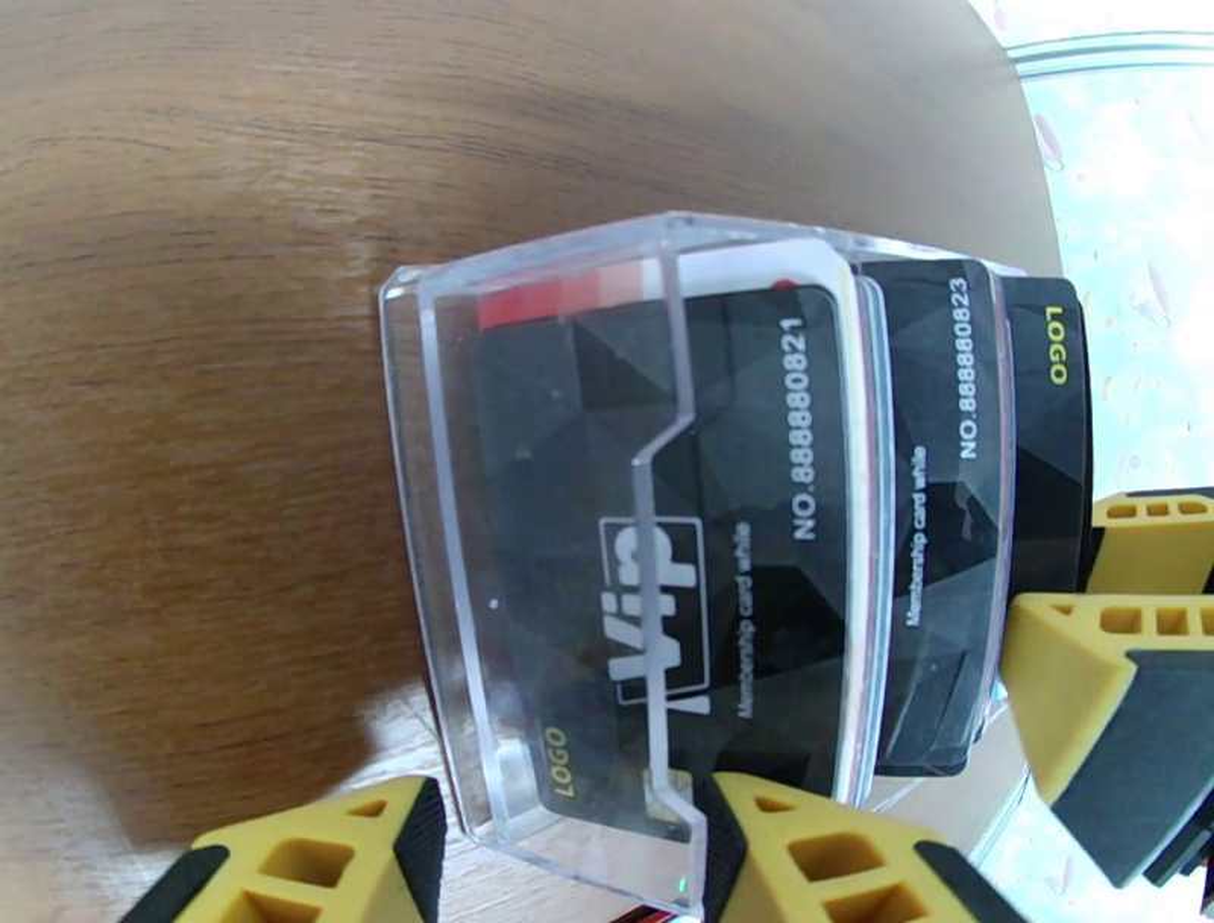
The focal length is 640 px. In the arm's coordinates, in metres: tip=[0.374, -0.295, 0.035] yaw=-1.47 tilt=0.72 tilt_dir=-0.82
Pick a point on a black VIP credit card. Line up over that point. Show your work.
Black VIP credit card: pixel (946, 325)
Where the gripper would land: (596, 792)
Error right in the picture ~ 0.031 m
Error up in the picture ~ 0.070 m
Picture right, in the arm's axes = (cos(yaw), sin(yaw)) = (cos(-1.47), sin(-1.47)) = (0.101, -0.995)
Picture up, in the arm's axes = (-sin(yaw), cos(yaw)) = (0.995, 0.101)
Move = error right * picture right + error up * picture up = 0.031 * (0.101, -0.995) + 0.070 * (0.995, 0.101) = (0.073, -0.024) m
Target = tip + move = (0.374, -0.295) + (0.073, -0.024) = (0.447, -0.319) m
Length of the move = sqrt(0.073**2 + (-0.024)**2) = 0.077 m
Lined up to begin with (within 0.02 m)? 0.077 >= 0.02, so no
